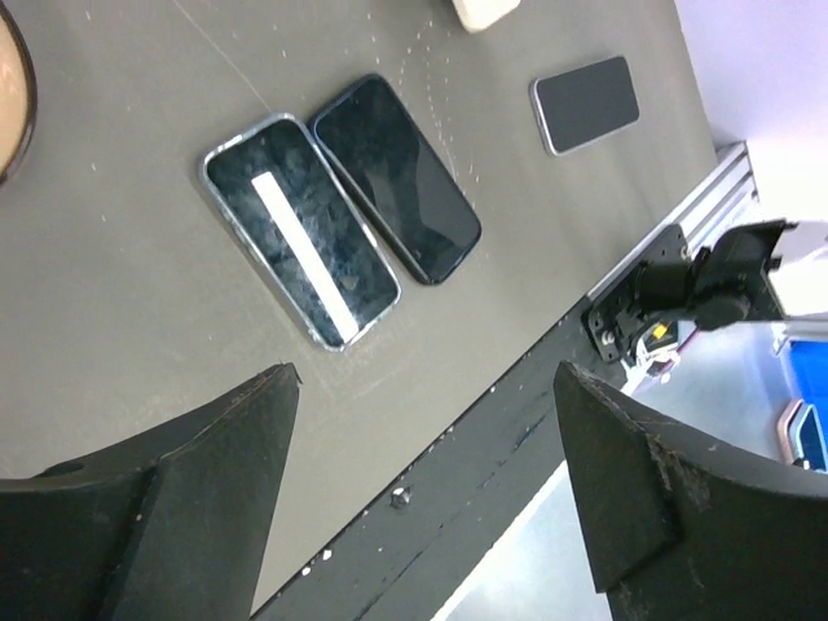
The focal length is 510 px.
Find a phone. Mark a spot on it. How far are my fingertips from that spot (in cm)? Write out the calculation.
Where the fingertips would meet: pixel (423, 376), depth ≈ 14.9 cm
Phone: pixel (404, 188), depth ≈ 37.2 cm
Ahead = object depth - fingertip depth = 37.2 - 14.9 = 22.3 cm
Right of the fingertips ≈ -1.3 cm
Down from the fingertips ≈ -11.0 cm
Total distance = sqrt(ahead^2 + right^2 + down^2) = sqrt(22.3^2 + (-1.3)^2 + (-11.0)^2) = 24.9 cm
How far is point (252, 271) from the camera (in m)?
0.323
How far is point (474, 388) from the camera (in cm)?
42.9
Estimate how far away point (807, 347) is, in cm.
76.1
